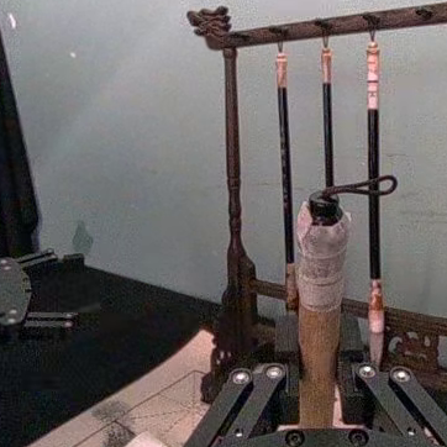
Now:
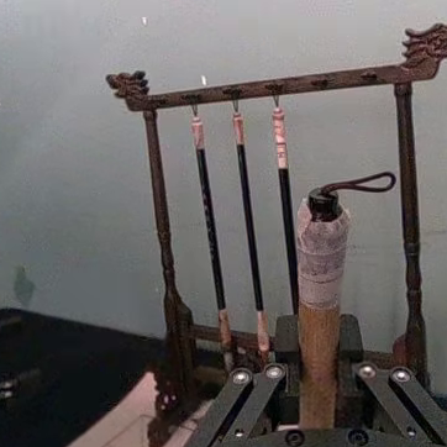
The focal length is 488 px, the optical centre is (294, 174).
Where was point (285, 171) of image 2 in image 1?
[376, 111]
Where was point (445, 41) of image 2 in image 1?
out of view
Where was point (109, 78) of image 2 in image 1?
[190, 15]
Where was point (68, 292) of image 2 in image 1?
[125, 247]
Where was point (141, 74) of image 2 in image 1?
[224, 10]
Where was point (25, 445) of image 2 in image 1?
[78, 384]
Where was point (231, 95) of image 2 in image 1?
[321, 30]
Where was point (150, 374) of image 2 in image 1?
[204, 332]
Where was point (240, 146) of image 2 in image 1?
[326, 84]
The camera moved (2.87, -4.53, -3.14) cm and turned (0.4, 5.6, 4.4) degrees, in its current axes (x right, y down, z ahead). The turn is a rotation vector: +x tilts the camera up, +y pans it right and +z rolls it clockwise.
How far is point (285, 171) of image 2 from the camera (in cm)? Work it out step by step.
Same point in image 1: (376, 111)
Lens distortion: small
Without the rotation = (376, 111) rotated by (-0.4, -5.6, -4.4) degrees = (323, 111)
Parallax in y = 111 - 171 = -60 px
Pixels from centre = 111 - 174 = -63 px
Depth = (focal length · move down - pixels from centre · move ahead) / parallax = (488 · (-4.53) - (-63) · (-3.14)) / (-60) = (-2210.64 - 197.82) / (-60) = -2408.46 / (-60) = 40.1 cm
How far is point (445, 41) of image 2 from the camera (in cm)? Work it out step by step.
Same point in image 1: out of view, so can't triangulate
Estimated depth ≈ 34.6 cm
